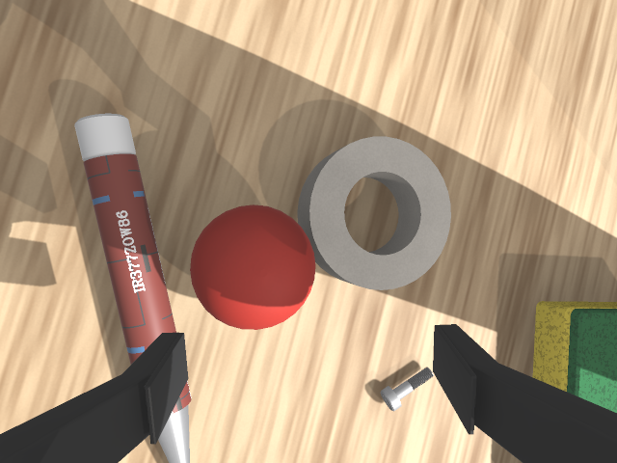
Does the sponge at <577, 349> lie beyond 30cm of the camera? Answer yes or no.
No.
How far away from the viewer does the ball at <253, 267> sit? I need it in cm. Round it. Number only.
13
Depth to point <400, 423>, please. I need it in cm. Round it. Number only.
19
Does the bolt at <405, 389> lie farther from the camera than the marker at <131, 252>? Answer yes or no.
Yes.
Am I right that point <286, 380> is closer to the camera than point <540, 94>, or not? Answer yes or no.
Yes.
